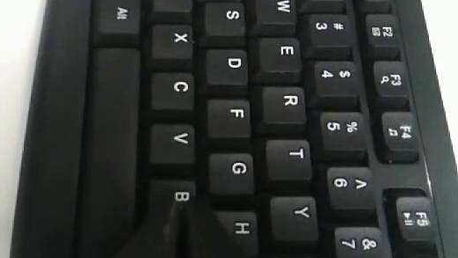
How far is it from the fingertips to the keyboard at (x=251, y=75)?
0.067 metres
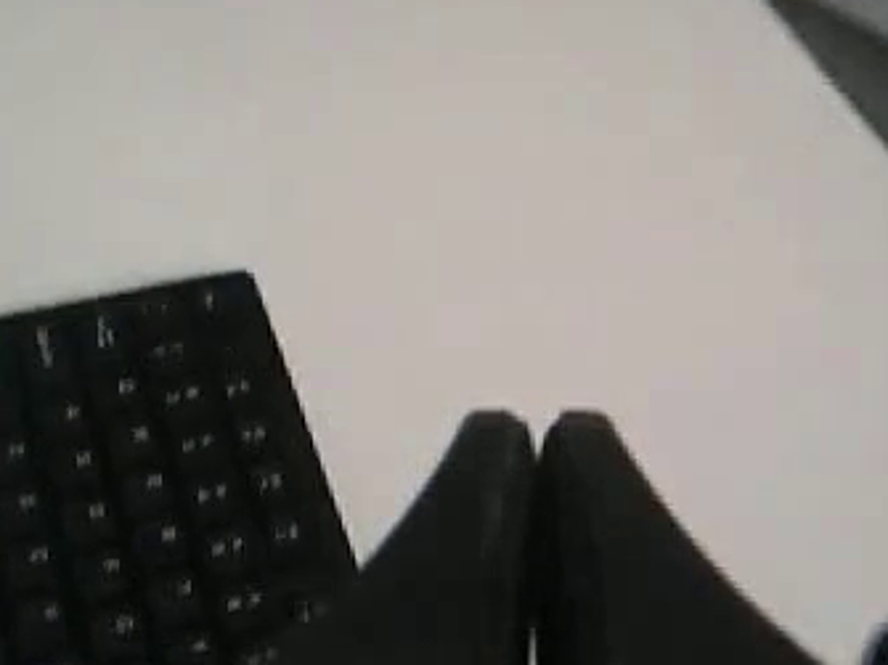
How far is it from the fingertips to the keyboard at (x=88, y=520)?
0.331 metres
